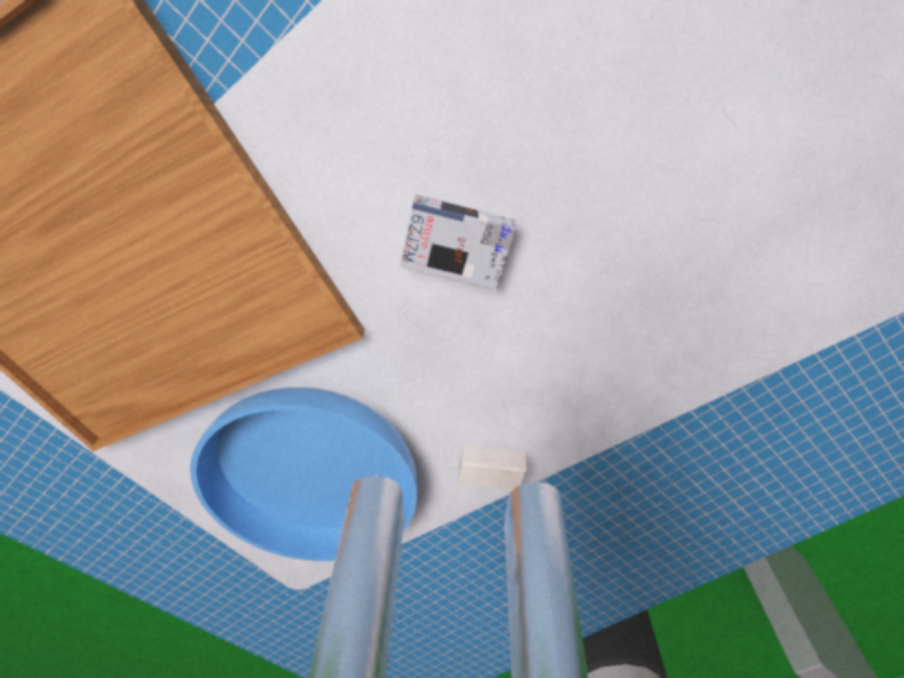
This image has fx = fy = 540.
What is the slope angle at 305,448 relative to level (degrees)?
0°.
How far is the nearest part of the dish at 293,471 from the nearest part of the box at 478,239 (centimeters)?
9.9 centimetres.
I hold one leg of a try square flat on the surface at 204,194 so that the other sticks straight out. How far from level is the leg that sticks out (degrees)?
90°.
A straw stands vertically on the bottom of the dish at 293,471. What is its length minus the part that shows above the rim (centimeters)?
2.3 centimetres.
